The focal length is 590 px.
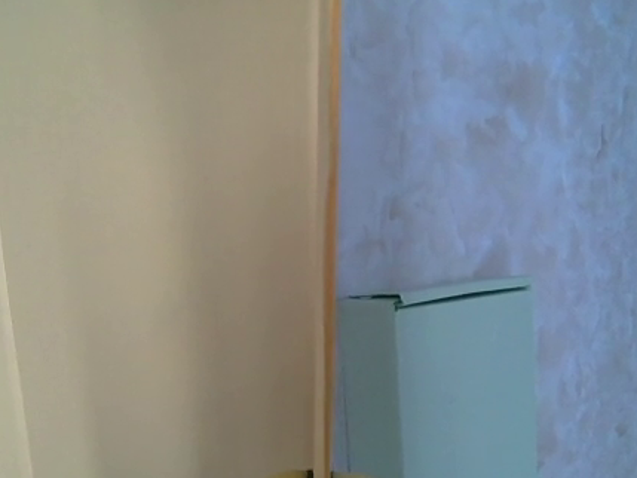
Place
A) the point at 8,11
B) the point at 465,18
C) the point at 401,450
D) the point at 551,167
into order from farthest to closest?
the point at 551,167 > the point at 465,18 > the point at 401,450 > the point at 8,11

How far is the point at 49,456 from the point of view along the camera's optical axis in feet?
0.558

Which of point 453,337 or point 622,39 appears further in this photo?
point 622,39

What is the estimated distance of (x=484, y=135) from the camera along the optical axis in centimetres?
36.9

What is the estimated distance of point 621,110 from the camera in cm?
46.4

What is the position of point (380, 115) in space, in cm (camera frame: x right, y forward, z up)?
(3.4, 32.0, 6.6)

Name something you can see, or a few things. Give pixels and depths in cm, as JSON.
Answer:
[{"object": "wide panel", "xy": [140, 220], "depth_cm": 14.0}, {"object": "folded pale green box", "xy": [459, 398], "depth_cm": 29.0}]

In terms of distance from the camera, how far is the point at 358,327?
11.31 inches

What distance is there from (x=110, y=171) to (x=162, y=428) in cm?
6.5

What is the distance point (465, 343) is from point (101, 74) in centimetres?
21.8

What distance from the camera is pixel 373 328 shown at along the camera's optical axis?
0.915ft

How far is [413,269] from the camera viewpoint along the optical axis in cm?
33.0

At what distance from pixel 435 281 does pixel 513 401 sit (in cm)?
7.9

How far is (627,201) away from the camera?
46.6cm

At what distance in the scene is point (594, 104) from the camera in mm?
442

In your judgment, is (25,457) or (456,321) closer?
(25,457)

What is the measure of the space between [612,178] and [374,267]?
0.818 feet

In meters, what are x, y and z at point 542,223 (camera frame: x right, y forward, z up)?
(0.154, 0.401, 0.010)
